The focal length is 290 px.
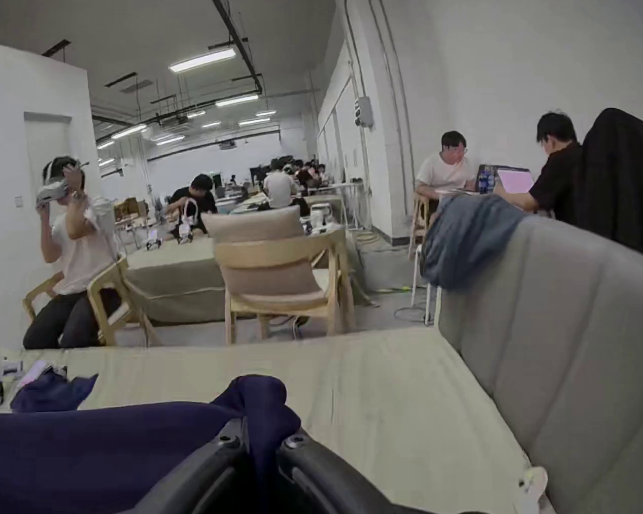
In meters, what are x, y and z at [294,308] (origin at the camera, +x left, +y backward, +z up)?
(0.110, -1.186, -0.215)

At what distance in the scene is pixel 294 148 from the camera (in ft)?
23.206

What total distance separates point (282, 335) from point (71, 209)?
1.369 meters

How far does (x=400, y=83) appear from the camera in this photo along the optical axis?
294.0cm

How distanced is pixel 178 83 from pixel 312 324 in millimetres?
8070

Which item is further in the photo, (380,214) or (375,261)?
(380,214)

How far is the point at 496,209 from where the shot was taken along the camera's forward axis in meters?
0.497

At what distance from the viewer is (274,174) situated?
4404 mm

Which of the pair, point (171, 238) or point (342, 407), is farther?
point (171, 238)

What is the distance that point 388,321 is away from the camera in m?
1.768

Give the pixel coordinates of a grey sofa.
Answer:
(599, 381)

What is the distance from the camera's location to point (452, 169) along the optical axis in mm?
2381

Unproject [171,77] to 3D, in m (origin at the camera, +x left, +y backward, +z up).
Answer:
(3.846, -6.438, 5.252)

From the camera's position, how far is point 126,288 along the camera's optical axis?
116.0cm

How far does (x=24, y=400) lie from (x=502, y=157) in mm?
3047

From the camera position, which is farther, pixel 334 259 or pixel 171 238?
pixel 171 238

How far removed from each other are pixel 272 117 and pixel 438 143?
4.989m

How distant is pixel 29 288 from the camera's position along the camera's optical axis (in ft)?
5.291
